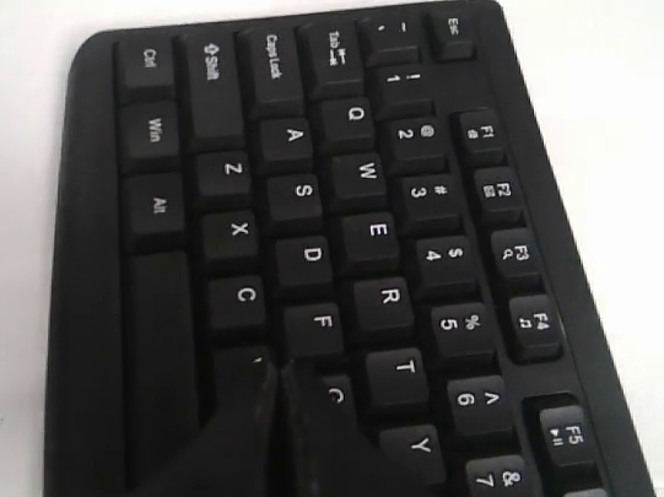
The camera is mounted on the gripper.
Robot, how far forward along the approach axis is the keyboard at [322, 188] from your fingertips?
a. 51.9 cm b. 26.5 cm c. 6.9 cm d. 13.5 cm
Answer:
c
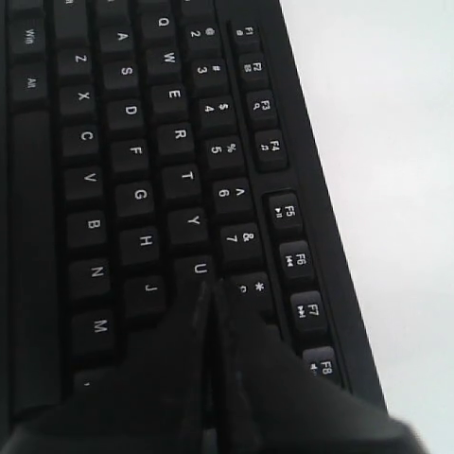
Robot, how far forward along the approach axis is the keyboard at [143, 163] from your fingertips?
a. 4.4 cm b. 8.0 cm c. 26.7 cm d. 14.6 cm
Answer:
b
